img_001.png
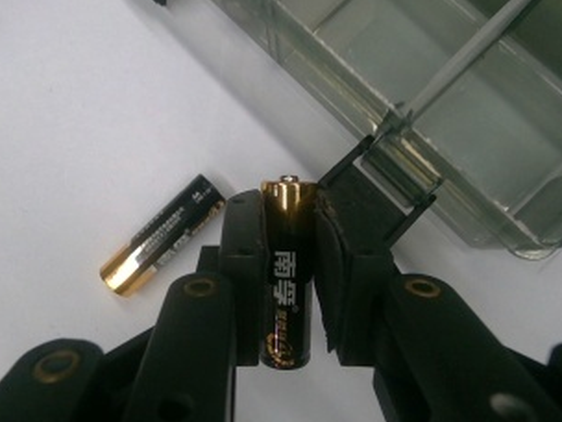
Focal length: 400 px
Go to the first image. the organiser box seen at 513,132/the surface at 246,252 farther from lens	The organiser box seen at 513,132.
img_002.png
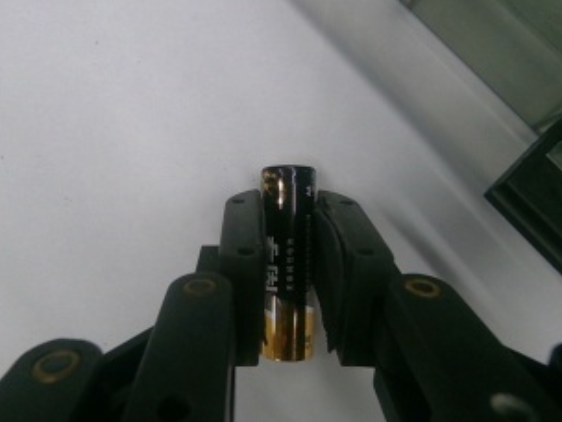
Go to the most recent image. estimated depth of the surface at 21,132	12.1 cm.
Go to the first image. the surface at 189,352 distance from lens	5.5 cm.
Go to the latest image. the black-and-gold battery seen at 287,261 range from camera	9.2 cm.
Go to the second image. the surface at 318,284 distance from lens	9.1 cm.
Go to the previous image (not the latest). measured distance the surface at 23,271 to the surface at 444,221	15.4 cm.
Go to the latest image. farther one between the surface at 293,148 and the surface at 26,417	The surface at 293,148.
